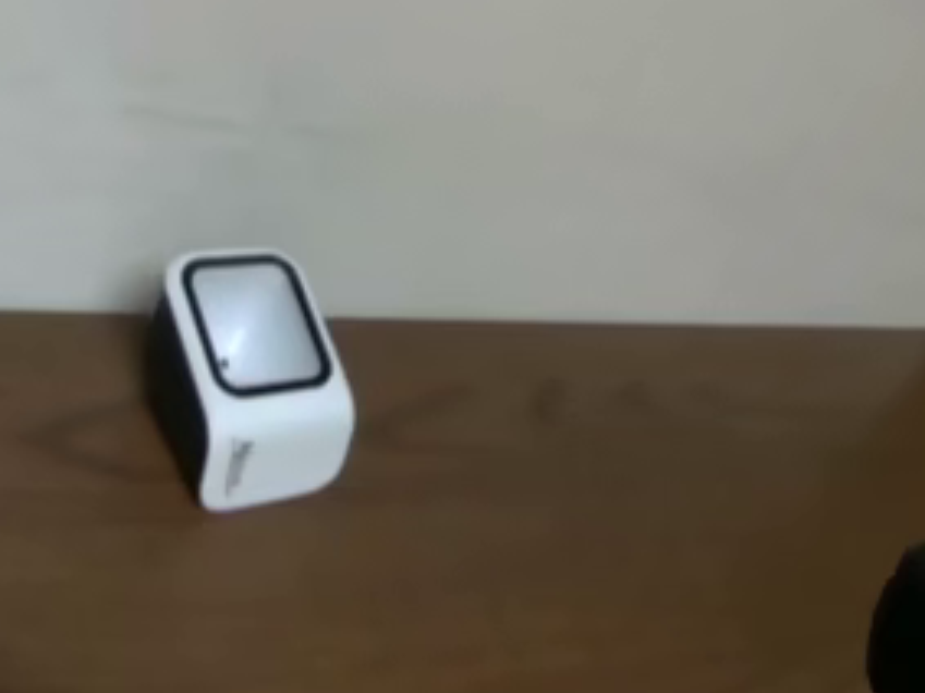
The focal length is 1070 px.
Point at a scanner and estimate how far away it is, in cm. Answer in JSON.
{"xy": [253, 380], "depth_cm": 55.2}
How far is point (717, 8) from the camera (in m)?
0.676
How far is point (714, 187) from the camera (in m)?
0.779
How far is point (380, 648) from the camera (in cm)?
51.9
